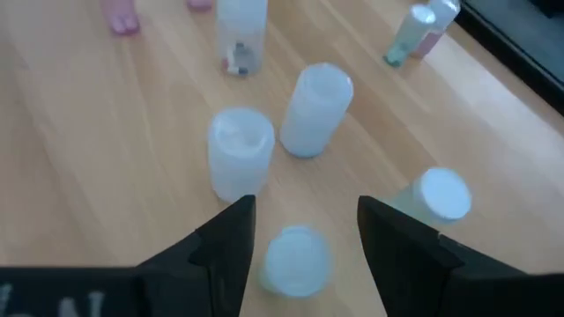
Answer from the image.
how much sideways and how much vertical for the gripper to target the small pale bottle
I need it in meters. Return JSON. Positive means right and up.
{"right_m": -0.005, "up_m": -0.023}
